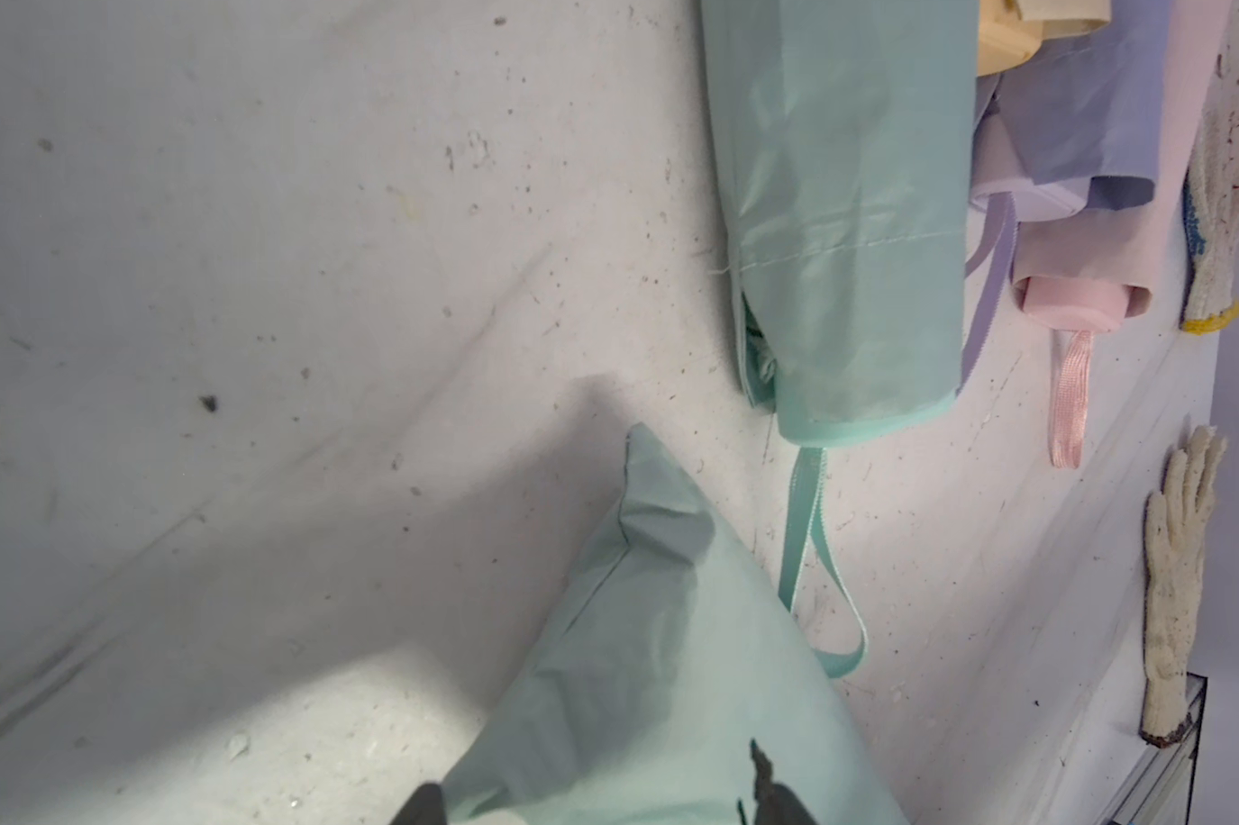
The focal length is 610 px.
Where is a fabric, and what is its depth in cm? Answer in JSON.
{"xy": [839, 31], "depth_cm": 12.3}
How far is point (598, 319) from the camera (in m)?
0.138
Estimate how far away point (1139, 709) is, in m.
0.446
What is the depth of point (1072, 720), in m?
0.362
